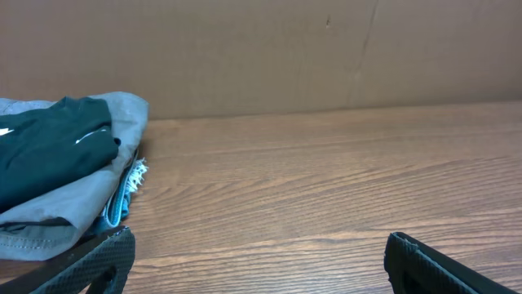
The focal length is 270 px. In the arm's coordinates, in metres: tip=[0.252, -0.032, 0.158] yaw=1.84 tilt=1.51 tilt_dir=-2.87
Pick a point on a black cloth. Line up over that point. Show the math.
Black cloth: at (59, 144)
Where the gripper would land: below the picture
Offset right in the picture ≈ -0.221 m
Offset up in the picture ≈ 0.188 m
Picture right, in the arm's axes = (cos(yaw), sin(yaw)) = (cos(1.84), sin(1.84)) = (-0.266, 0.964)
Picture up, in the arm's axes = (-sin(yaw), cos(yaw)) = (-0.964, -0.266)
Move = offset right × picture right + offset up × picture up = -0.221 × (-0.266, 0.964) + 0.188 × (-0.964, -0.266) = (-0.122, -0.263) m
Target = tip + move = (0.252, -0.032) + (-0.122, -0.263) = (0.130, -0.295) m
Distance to move = √((-0.122)² + (-0.263)²) = 0.290 m
Lined up before moving (within 0.02 m)? 0.290 ≥ 0.02, so no
